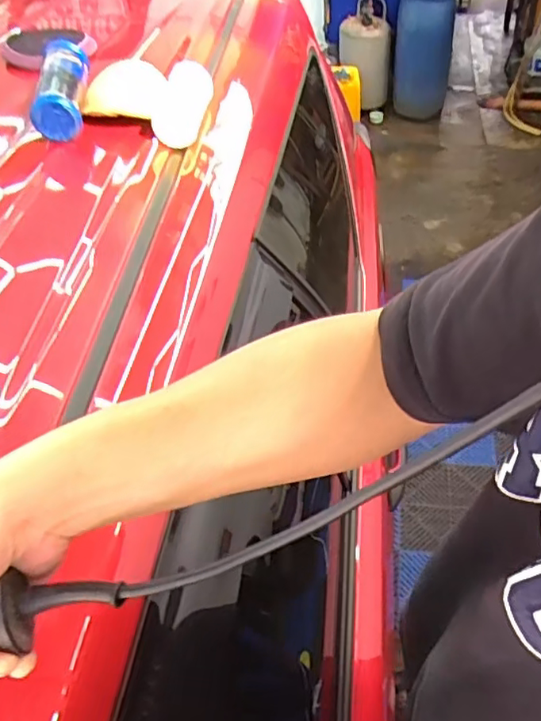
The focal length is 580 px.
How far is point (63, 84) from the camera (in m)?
0.80
